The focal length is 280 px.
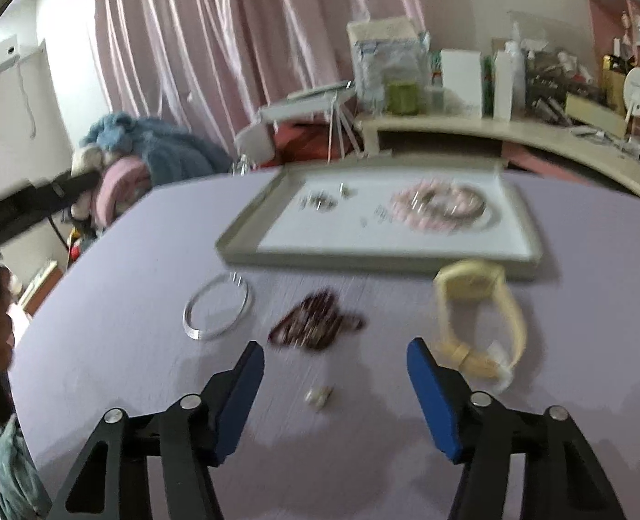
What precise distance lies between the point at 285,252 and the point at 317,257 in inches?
1.14

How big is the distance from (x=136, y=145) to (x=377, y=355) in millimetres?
1155

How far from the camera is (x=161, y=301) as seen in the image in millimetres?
272

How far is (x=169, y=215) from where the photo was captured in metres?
0.455

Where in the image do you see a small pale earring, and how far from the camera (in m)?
(320, 397), 0.158 m

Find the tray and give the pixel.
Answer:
[245, 250]

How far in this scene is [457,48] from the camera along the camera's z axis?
0.705 m

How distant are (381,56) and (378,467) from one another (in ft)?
2.648

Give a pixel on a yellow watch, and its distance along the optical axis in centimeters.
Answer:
[475, 324], 17.3 centimeters

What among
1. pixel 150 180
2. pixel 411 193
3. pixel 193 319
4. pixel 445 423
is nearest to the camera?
pixel 445 423

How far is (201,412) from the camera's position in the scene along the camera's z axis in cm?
6.9

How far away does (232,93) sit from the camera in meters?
0.987

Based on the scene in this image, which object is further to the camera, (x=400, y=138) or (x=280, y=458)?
(x=400, y=138)

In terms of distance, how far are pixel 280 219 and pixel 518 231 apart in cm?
26.3

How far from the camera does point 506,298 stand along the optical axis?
5.88 inches

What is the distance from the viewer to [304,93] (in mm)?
817

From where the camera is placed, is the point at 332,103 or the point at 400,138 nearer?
the point at 332,103

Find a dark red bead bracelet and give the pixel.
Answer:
(314, 324)

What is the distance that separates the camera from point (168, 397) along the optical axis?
7.10 inches

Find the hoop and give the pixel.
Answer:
(218, 312)

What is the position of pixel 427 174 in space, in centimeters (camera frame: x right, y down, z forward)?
(13.6, -11.1, 33.5)

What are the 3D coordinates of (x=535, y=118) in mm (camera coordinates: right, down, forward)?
(623, -432, 576)
